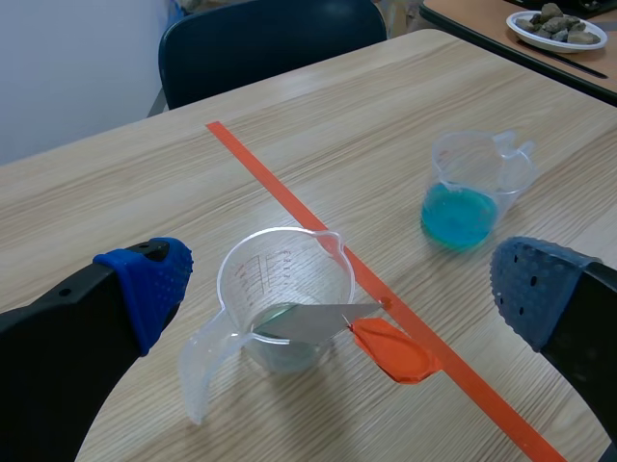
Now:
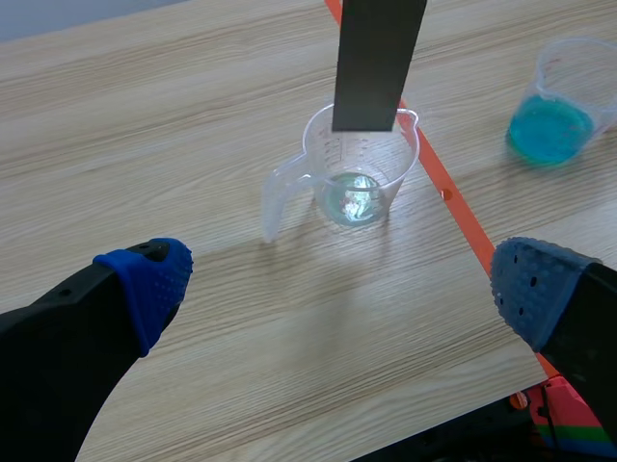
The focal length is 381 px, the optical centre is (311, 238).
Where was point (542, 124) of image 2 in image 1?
[454, 213]
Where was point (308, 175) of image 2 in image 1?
[233, 334]
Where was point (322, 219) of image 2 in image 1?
[259, 371]
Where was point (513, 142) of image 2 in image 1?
[430, 232]
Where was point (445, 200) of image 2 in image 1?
[387, 310]
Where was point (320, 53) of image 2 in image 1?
[213, 179]
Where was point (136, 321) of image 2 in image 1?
on the gripper
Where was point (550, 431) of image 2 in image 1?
out of view
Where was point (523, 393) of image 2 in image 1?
out of view
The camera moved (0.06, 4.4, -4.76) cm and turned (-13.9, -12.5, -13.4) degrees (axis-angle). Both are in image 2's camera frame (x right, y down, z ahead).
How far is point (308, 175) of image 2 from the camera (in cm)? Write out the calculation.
Match in image 1: (233, 334)
Lens distortion: small
Corrected for the turn = (233, 334) rotated by (13.9, 12.5, 13.4) degrees = (309, 229)
Disparity in y = 229 - 175 = 54 px
Pixels from centre = 229 - 238 = -9 px
Depth = (focal length * move down - pixels from centre * move ahead) / disparity = (381 * 4.4 - (-9) * (-4.76)) / 54 = (1676.4 - 42.84) / 54 = 1633.56 / 54 = 30.3 cm
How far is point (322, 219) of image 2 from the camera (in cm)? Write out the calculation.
Match in image 1: (259, 371)
Lens distortion: small
Corrected for the turn = (259, 371) rotated by (13.9, 12.5, 13.4) degrees = (325, 268)
Disparity in y = 268 - 219 = 49 px
Pixels from centre = 268 - 238 = 30 px
Depth = (focal length * move down - pixels from centre * move ahead) / disparity = (381 * 4.4 - 30 * (-4.76)) / 49 = (1676.4 - (-142.8)) / 49 = 1819.2 / 49 = 37.1 cm
